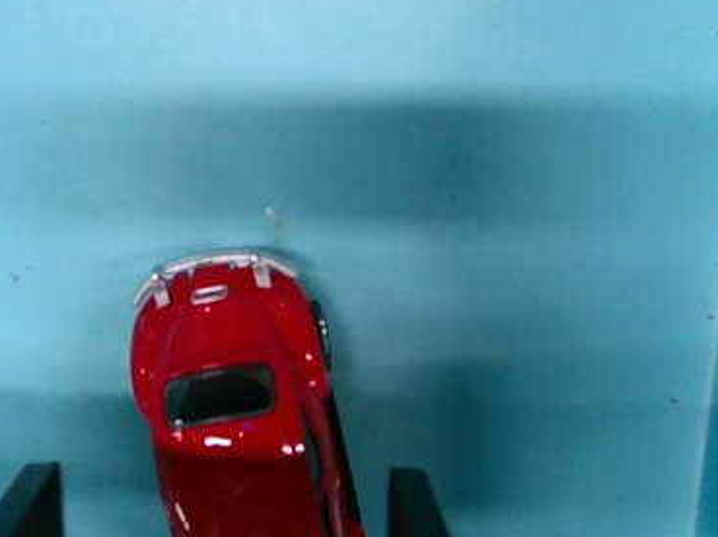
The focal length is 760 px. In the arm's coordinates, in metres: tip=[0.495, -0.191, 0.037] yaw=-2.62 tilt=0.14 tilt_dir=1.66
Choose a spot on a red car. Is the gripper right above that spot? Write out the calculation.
Red car: pixel (228, 341)
Going straight down, the gripper lands at: (230, 498)
Error right in the picture ≈ 0.000 m
Error up in the picture ≈ 0.034 m
Picture right, in the arm's axes = (cos(yaw), sin(yaw)) = (cos(-2.62), sin(-2.62)) = (-0.867, -0.498)
Picture up, in the arm's axes = (-sin(yaw), cos(yaw)) = (0.498, -0.867)
Move = error right × picture right + error up × picture up = 0.000 × (-0.867, -0.498) + 0.034 × (0.498, -0.867) = (0.017, -0.029) m
New position = tip + move = (0.495, -0.191) + (0.017, -0.029) = (0.512, -0.220) m
Length of the move = √(0.017² + (-0.029)²) = 0.034 m
Lined up (within 0.02 m)? 0.034 ≥ 0.02, so no
